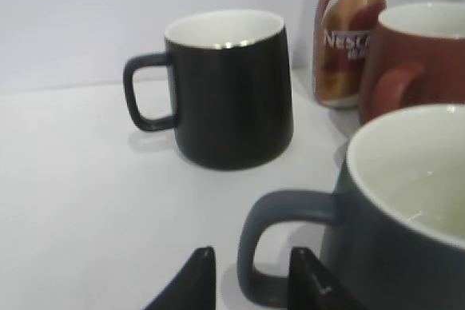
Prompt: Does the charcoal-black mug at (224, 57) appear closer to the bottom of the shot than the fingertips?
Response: no

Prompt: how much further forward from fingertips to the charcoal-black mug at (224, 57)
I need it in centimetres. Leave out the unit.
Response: 13.9

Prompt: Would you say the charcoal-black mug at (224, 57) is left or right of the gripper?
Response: left

